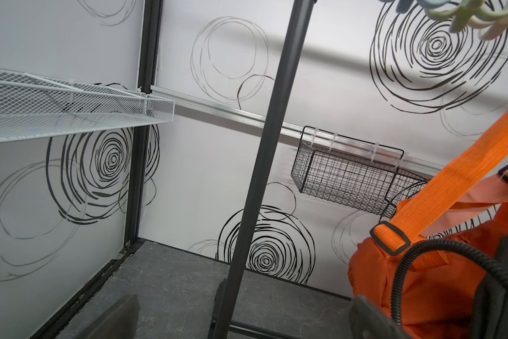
Which way must you shift to be aligned with the orange strap seen at 468,175: left or right?
right
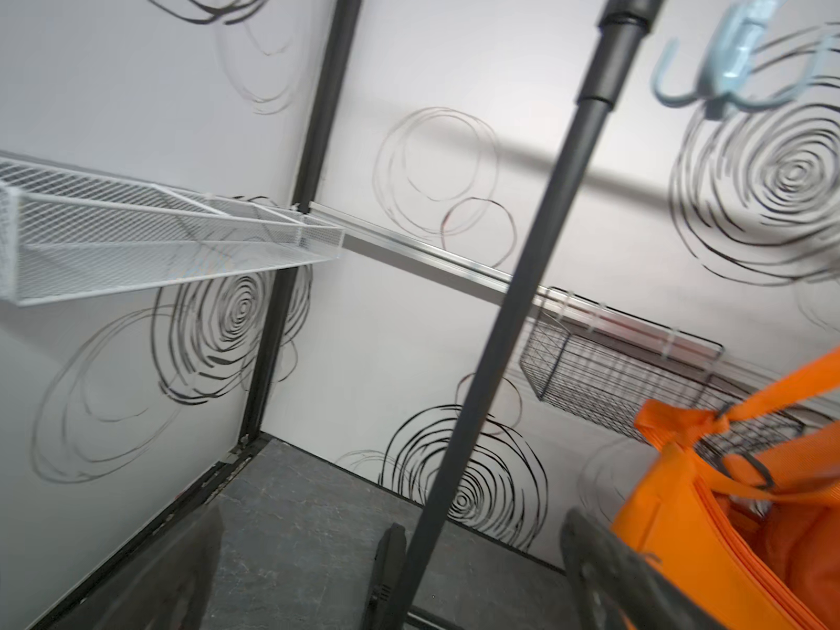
Which way must you shift to be aligned with the blue hook: left or right?
right
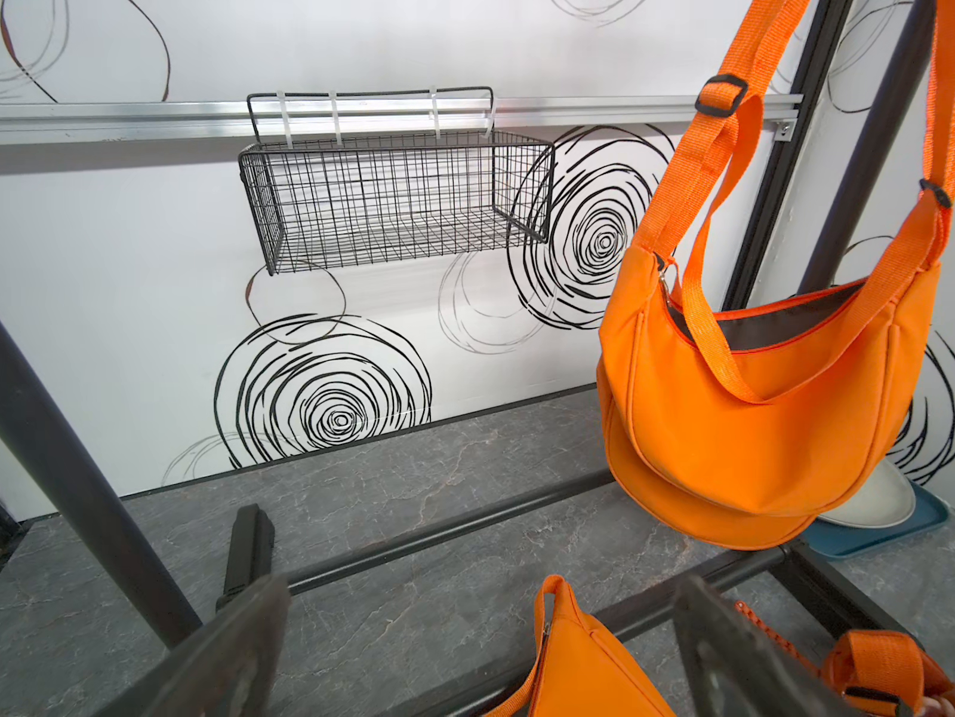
Which way must you shift to be aligned with the black corner post seen at 96,514: left or right?
left
